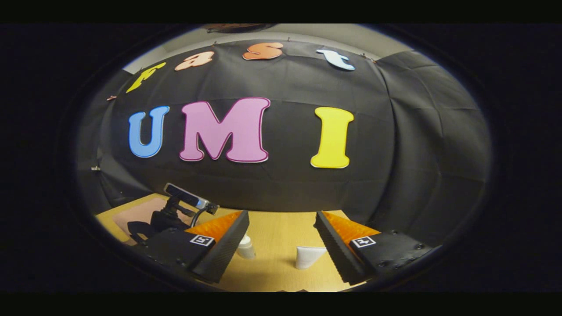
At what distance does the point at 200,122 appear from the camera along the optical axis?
1.521 ft

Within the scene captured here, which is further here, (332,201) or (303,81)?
(332,201)

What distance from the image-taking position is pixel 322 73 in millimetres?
503

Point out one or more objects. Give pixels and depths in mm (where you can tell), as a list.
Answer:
- tube (309, 256)
- suitcase (140, 210)
- pump bottle (246, 248): 285 mm

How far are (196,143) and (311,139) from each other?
18.02 inches

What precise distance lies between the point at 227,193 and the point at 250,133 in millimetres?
303

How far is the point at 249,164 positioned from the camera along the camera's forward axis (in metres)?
0.52

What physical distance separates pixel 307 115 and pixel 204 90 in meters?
0.46

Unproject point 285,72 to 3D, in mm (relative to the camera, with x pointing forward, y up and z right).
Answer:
(486, 438, 13)

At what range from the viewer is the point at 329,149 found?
0.54m

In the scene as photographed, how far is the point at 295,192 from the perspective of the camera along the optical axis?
0.57 m

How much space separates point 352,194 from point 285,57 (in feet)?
2.67

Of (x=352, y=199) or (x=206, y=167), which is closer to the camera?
(x=206, y=167)

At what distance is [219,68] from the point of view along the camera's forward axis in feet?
1.49

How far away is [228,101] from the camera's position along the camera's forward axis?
0.47m

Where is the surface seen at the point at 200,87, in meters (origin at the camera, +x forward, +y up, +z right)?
(0.454, 0.368, -0.358)

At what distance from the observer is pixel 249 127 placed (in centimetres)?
48.8
